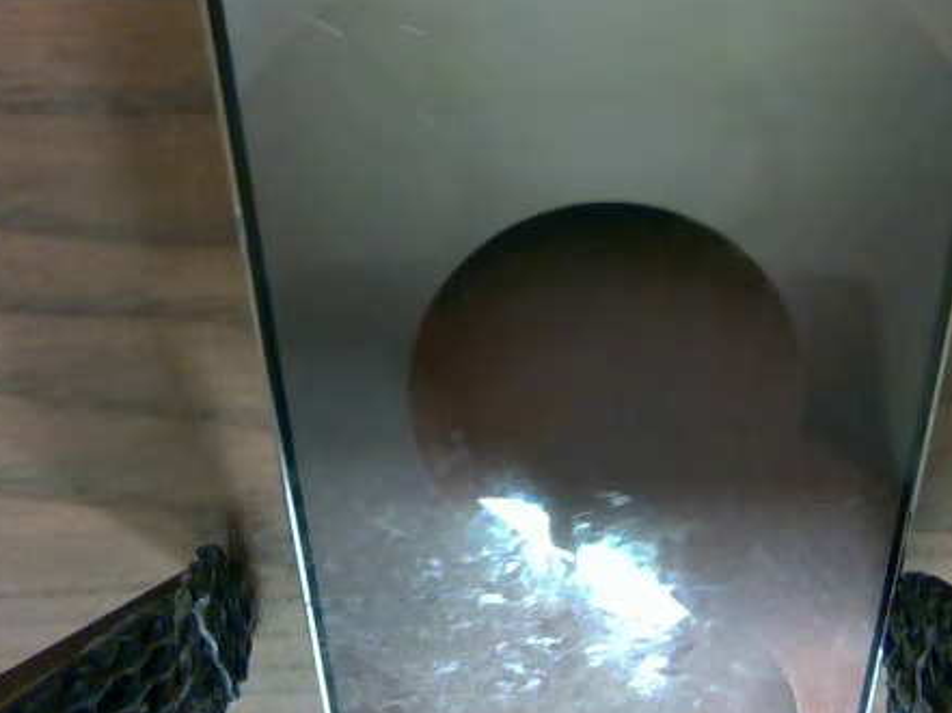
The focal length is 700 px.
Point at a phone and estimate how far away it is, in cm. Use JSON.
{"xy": [607, 184], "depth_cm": 7.6}
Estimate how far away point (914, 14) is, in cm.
7.0
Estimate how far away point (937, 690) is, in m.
0.08
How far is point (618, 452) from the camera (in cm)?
8.7
